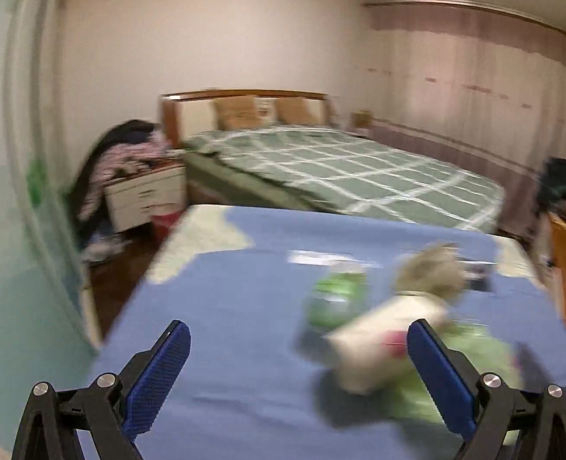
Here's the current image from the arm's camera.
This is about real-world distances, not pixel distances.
The distance separating the spot at (215, 109) and the spot at (331, 23) is roughly 1.93 m.
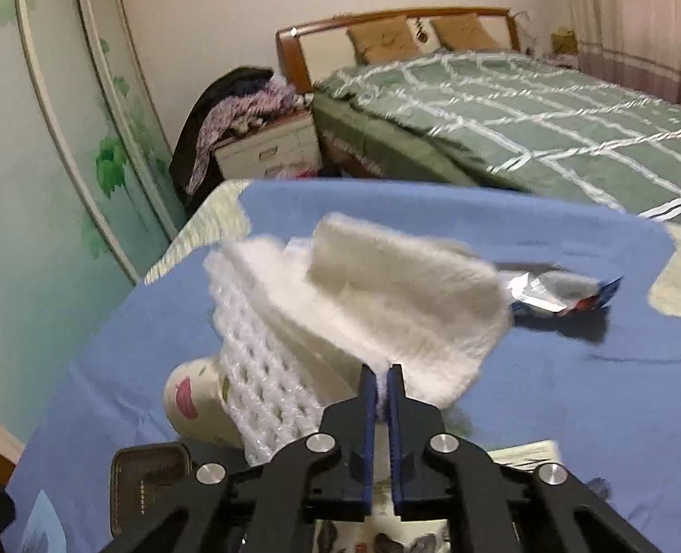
The distance separating the spot at (299, 193) and the spot at (209, 48) is roughly 2.06 m.
